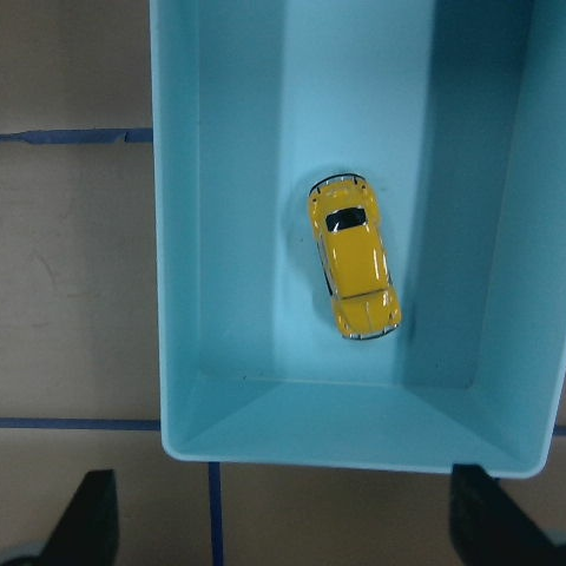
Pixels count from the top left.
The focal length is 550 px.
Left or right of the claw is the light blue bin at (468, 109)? right
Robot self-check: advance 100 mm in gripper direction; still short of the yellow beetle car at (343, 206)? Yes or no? yes
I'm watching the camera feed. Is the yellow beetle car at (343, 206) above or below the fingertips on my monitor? above
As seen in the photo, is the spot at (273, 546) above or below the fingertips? below
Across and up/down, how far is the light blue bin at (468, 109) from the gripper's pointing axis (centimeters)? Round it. right: 14 cm, then up: 15 cm
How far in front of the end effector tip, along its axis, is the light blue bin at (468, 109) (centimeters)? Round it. 23 cm
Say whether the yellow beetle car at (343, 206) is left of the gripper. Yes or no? no
